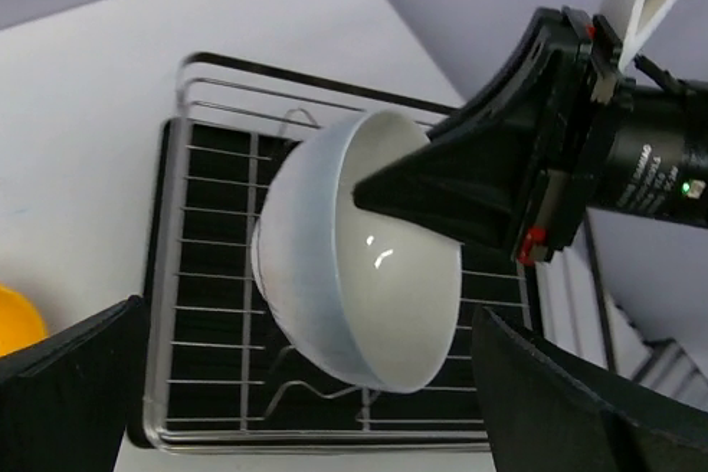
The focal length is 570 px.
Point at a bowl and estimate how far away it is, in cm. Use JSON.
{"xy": [361, 261], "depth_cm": 29.0}
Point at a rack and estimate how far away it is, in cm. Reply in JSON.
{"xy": [218, 436], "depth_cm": 44.0}
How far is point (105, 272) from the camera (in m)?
0.510
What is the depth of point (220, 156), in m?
0.531
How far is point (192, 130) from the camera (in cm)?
52.7
